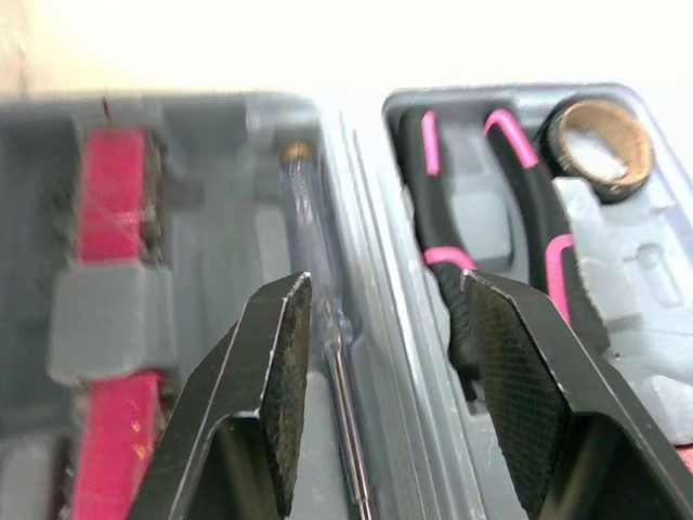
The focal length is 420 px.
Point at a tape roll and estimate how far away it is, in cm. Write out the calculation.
Position in the image: (602, 118)
Edges: (549, 119), (648, 175)
Size in the image = √((648 − 549)² + (175 − 119)²) = 114 px
Real size ≈ 4.1 cm
Depth = focal length × real size ÷ size in the image = 420 × 4.1 ÷ 114 = 15.1 cm
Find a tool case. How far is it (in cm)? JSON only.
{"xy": [434, 457], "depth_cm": 10.3}
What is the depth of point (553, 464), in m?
0.06
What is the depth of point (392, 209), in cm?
13.1
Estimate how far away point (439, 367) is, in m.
0.11
